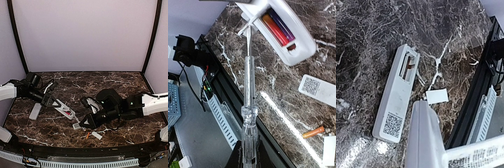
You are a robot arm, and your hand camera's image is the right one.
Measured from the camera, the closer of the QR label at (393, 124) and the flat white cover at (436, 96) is the QR label.
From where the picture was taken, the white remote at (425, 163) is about 3in away.
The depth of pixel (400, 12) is 13in.
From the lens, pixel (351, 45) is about 10in away.
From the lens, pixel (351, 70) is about 10in away.
